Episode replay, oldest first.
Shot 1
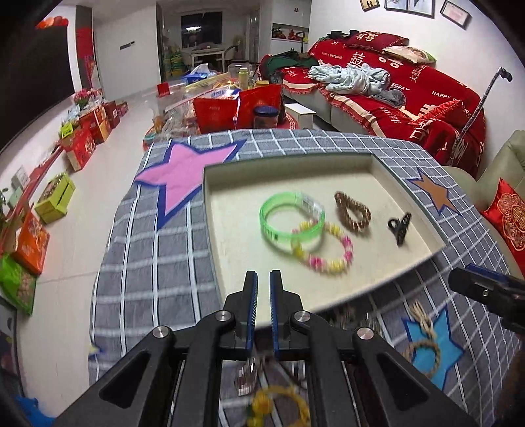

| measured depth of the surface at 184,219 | 9.5 inches |
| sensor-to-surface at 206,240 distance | 8.8 inches |
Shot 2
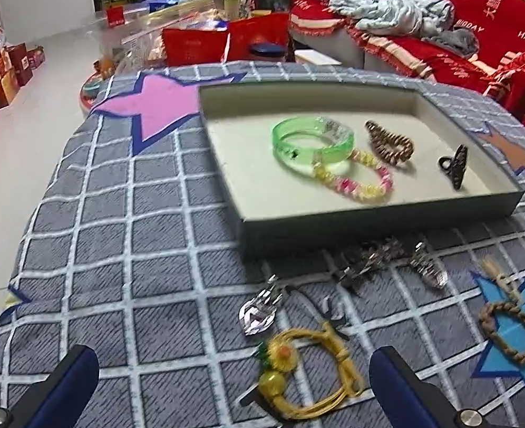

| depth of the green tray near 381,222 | 8.4 inches |
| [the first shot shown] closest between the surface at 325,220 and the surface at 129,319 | The surface at 129,319 |
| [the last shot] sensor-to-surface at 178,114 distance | 13.6 inches |
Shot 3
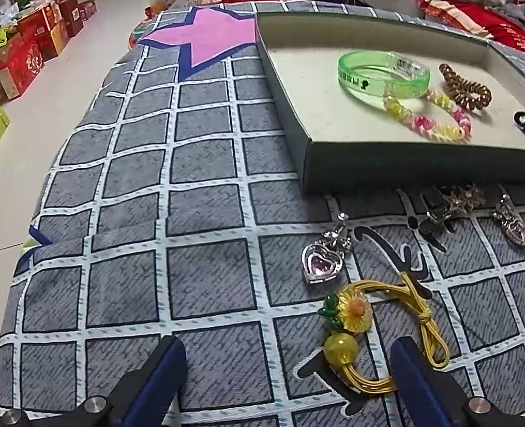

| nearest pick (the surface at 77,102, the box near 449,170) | The box near 449,170 |
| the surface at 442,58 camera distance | 11.7 inches |
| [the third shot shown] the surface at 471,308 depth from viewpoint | 4.9 inches |
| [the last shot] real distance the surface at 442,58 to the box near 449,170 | 9.2 inches |
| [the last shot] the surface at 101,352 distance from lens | 4.6 inches |
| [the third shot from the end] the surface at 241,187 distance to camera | 10.9 inches |
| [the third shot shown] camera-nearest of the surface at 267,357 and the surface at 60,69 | The surface at 267,357 |
